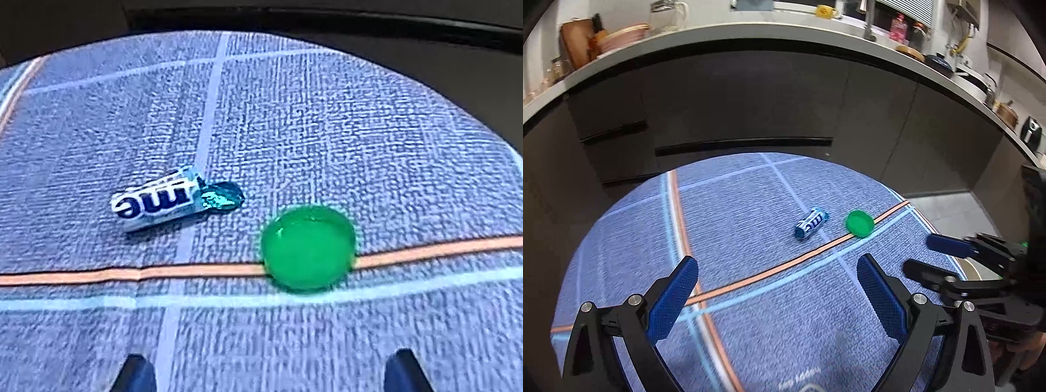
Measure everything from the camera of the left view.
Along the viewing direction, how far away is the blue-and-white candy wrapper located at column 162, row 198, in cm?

21.3 centimetres or so.

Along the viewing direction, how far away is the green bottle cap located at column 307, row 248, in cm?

20.2 centimetres or so.

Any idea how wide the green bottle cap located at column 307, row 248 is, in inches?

Maybe 1.5 inches.

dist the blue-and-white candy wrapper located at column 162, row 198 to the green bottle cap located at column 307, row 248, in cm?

6.3 centimetres or so.

